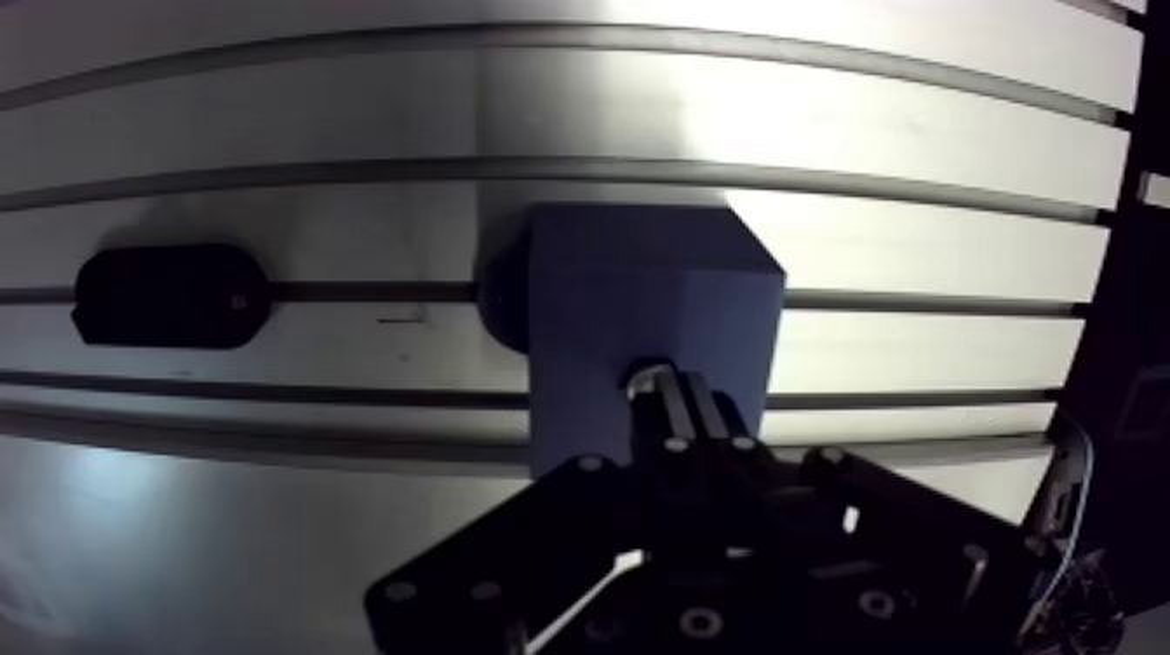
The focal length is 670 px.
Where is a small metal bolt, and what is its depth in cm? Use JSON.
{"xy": [399, 593], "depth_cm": 9.4}
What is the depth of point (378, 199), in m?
0.246
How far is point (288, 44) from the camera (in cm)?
22.3
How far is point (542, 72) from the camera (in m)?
0.225
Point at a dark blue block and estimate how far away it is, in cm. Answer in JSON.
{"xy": [655, 277], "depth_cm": 18.6}
